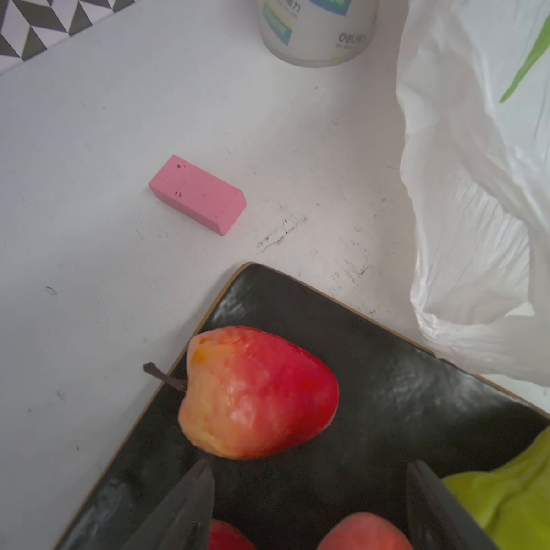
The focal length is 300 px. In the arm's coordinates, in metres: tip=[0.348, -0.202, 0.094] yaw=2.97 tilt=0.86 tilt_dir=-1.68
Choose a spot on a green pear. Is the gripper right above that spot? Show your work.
Green pear: pixel (538, 503)
Where the gripper would land: (307, 461)
Gap right in the image ≈ 0.078 m
Gap up in the image ≈ -0.009 m
Image right, in the arm's axes = (cos(yaw), sin(yaw)) = (cos(2.97), sin(2.97)) = (-0.985, 0.171)
Image up, in the arm's axes = (-sin(yaw), cos(yaw)) = (-0.171, -0.985)
Move = gap right · image right + gap up · image up = 0.078 · (-0.985, 0.171) + (-0.009) · (-0.171, -0.985) = (-0.075, 0.022) m
Target = tip + move = (0.348, -0.202) + (-0.075, 0.022) = (0.273, -0.180) m
Length of the move = √((-0.075)² + 0.022²) = 0.078 m
Lined up (within 0.02 m)? 0.078 ≥ 0.02, so no
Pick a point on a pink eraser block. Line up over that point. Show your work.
Pink eraser block: pixel (211, 201)
Where the gripper would land: (307, 461)
Gap right in the image ≈ -0.060 m
Gap up in the image ≈ 0.144 m
Image right, in the arm's axes = (cos(yaw), sin(yaw)) = (cos(2.97), sin(2.97)) = (-0.985, 0.171)
Image up, in the arm's axes = (-sin(yaw), cos(yaw)) = (-0.171, -0.985)
Move = gap right · image right + gap up · image up = -0.060 · (-0.985, 0.171) + 0.144 · (-0.171, -0.985) = (0.034, -0.152) m
Target = tip + move = (0.348, -0.202) + (0.034, -0.152) = (0.382, -0.354) m
Length of the move = √(0.034² + (-0.152)²) = 0.156 m
Lined up to begin with (within 0.02 m)? 0.156 ≥ 0.02, so no
